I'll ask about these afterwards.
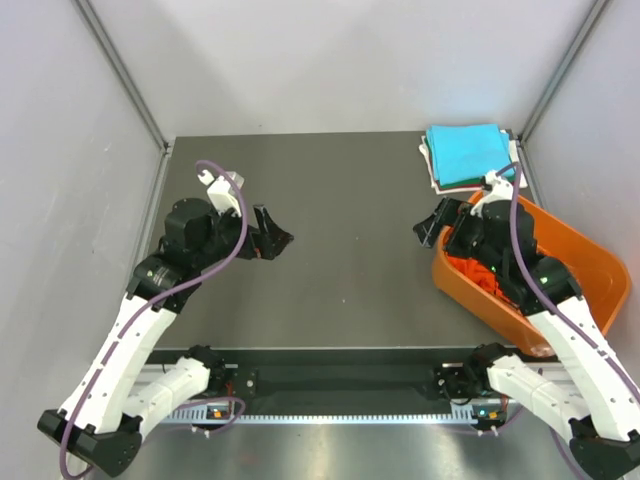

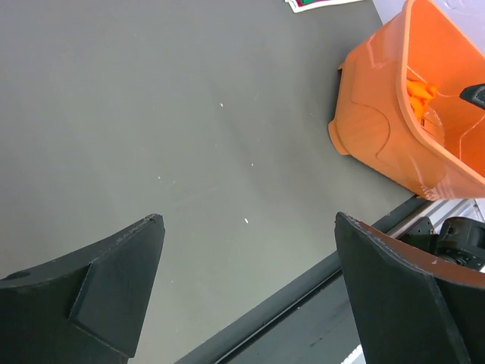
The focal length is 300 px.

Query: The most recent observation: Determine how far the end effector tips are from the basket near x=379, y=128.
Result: I'd put it at 0.394 m.
